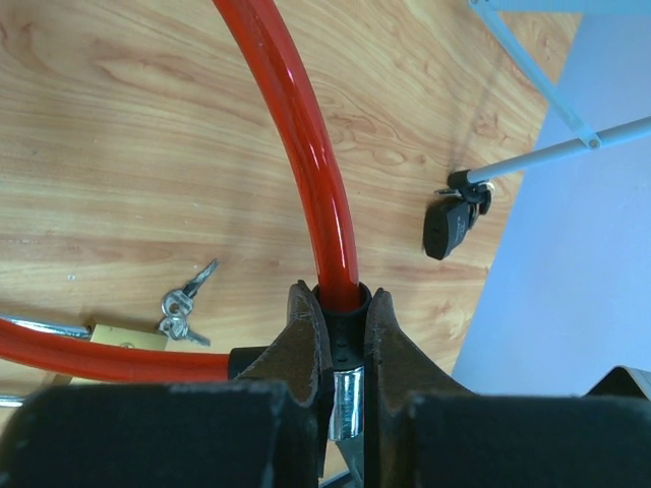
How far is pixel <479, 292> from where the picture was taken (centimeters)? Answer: around 63.3 centimeters
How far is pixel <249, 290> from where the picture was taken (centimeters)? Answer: around 31.9 centimeters
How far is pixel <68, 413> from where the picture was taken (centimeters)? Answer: around 3.4 centimeters
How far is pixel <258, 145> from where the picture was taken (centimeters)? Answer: around 28.3 centimeters
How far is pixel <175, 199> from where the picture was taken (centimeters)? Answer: around 25.7 centimeters
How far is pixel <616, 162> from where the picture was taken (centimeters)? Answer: around 57.9 centimeters
